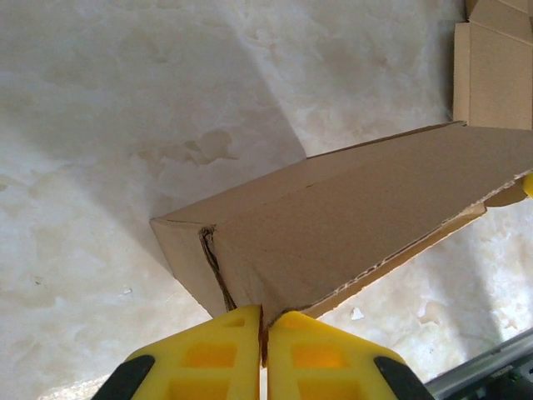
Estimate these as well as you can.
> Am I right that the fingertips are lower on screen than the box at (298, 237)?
Yes.
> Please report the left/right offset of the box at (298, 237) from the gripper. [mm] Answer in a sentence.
I'd say 11 millimetres right.
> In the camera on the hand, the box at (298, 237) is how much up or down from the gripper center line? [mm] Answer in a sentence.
It's 16 millimetres up.
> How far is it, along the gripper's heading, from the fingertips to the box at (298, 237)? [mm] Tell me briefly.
19 millimetres more.
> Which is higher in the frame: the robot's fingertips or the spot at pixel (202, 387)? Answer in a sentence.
In the frame, the robot's fingertips appear higher than the spot at pixel (202, 387).
